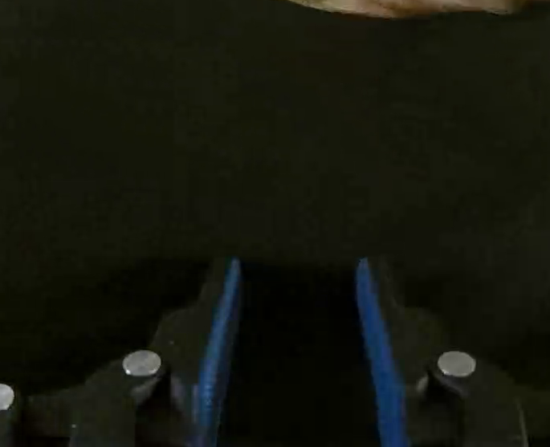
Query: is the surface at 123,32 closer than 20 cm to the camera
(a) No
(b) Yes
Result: b
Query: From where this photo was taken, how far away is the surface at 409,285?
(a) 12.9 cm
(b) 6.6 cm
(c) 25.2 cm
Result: a
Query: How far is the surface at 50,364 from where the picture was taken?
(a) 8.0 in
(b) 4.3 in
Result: b
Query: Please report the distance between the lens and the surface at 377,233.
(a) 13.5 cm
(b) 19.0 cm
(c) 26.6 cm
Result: a
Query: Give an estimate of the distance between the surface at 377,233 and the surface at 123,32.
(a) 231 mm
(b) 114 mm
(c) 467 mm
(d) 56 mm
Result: b
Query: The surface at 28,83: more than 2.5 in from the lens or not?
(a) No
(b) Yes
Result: b
